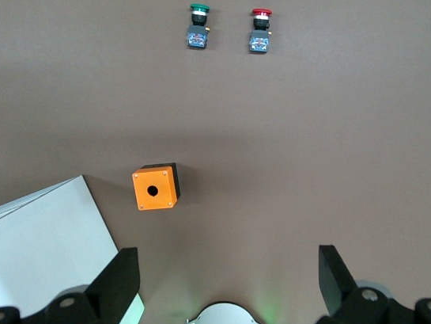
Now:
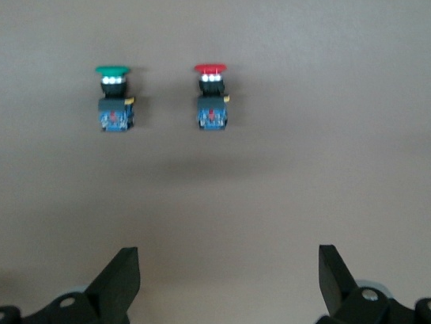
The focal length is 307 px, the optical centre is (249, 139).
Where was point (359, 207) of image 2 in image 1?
[350, 122]
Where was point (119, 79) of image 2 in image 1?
[204, 13]
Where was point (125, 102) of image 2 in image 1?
[205, 28]
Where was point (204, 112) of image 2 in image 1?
[254, 39]
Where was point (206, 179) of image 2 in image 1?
[248, 89]
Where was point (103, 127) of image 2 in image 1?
[190, 42]
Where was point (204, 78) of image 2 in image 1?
[257, 17]
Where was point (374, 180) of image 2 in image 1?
[362, 103]
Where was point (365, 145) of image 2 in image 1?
[357, 77]
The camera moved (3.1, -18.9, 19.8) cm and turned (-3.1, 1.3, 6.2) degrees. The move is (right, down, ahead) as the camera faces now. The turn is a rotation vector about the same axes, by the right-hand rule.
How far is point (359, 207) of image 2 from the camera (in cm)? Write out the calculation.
In image 1: (350, 122)
Lens distortion: small
Without the rotation = (350, 122) rotated by (3.1, -1.3, -6.2) degrees = (340, 95)
Shift in y = 95 - 207 = -112 px
Pixels from centre = 95 - 139 = -44 px
Depth = (focal length * move down - pixels from centre * move ahead) / shift = (307 * (-18.9) - (-44) * 19.8) / (-112) = (-5802.3 - (-871.2)) / (-112) = -4931.1 / (-112) = 44.0 cm
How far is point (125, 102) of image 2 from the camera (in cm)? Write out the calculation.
In image 1: (205, 28)
Lens distortion: small
Without the rotation = (205, 28) rotated by (3.1, -1.3, -6.2) degrees = (184, 14)
Shift in y = 14 - 102 = -88 px
Pixels from centre = 14 - 139 = -125 px
Depth = (focal length * move down - pixels from centre * move ahead) / shift = (307 * (-18.9) - (-125) * 19.8) / (-88) = (-5802.3 - (-2475)) / (-88) = -3327.3 / (-88) = 37.8 cm
